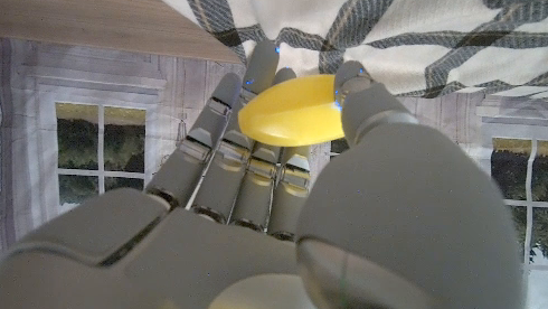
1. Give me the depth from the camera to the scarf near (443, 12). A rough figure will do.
24cm
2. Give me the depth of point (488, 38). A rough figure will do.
29cm
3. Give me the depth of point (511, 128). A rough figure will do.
54cm
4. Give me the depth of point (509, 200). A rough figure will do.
54cm
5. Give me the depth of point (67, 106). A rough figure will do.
48cm
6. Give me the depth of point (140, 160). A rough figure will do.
50cm
